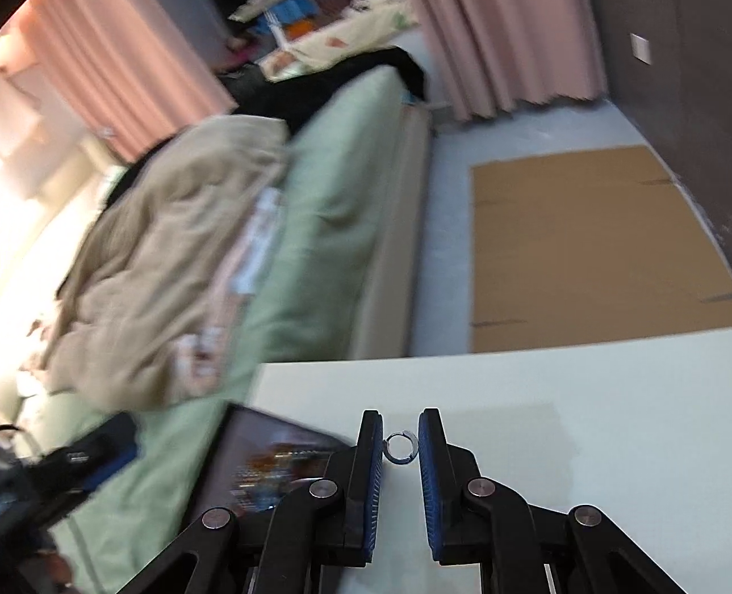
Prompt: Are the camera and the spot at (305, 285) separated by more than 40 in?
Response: No

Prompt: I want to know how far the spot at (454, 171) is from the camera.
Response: Approx. 46.9 in

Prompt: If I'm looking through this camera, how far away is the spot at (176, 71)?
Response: Approx. 51.4 in

